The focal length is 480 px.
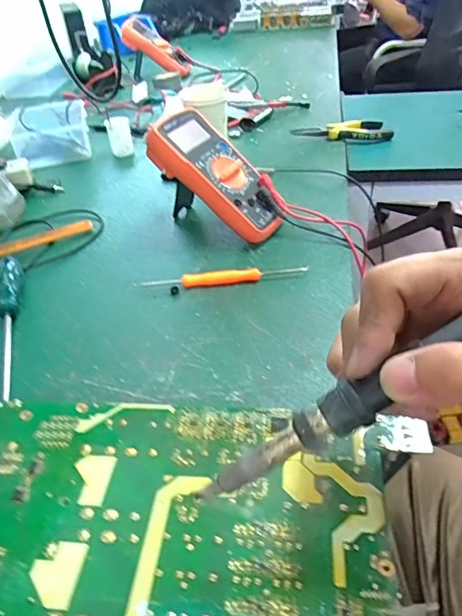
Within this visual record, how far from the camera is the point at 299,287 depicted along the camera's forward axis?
1.576ft

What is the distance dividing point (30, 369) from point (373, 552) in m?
0.313

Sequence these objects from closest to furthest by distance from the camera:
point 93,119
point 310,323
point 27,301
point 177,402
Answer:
1. point 177,402
2. point 310,323
3. point 27,301
4. point 93,119

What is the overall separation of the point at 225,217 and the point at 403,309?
0.359 m

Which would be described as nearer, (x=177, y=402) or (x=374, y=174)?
(x=177, y=402)

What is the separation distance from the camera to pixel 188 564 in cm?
24.9

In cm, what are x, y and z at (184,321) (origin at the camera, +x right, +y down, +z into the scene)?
(-4.3, 1.2, 45.3)

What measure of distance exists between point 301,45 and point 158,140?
995mm

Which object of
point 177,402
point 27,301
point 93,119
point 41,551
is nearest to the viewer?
point 41,551

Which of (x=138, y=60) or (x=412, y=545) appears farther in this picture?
(x=138, y=60)

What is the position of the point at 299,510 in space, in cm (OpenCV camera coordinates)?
(3.8, 11.2, 26.6)

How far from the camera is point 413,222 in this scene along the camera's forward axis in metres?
1.734

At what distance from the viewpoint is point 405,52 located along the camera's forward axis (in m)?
1.728

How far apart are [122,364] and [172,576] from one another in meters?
0.202

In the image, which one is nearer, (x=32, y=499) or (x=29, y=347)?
(x=32, y=499)

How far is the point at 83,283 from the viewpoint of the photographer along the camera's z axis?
51.5 cm

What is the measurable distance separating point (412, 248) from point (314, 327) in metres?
1.541

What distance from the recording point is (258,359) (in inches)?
16.04

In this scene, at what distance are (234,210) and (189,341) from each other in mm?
171

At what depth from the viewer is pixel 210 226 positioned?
23.23 inches

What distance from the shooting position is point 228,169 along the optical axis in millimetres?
541

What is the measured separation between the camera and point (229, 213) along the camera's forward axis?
53.0 cm

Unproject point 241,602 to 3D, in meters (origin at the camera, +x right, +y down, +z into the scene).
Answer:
(0.005, 0.142, 0.233)
